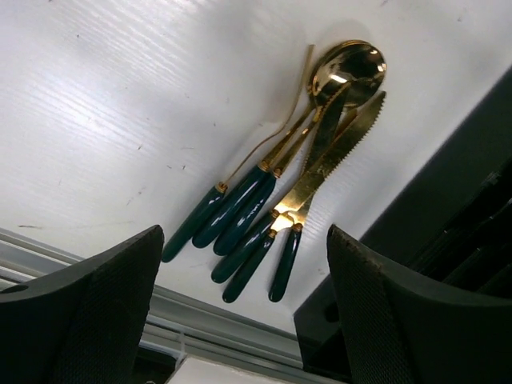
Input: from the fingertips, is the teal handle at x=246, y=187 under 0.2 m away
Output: Yes
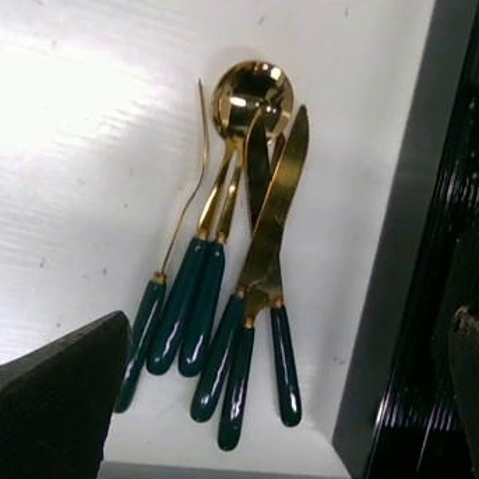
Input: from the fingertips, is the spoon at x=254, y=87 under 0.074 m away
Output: No
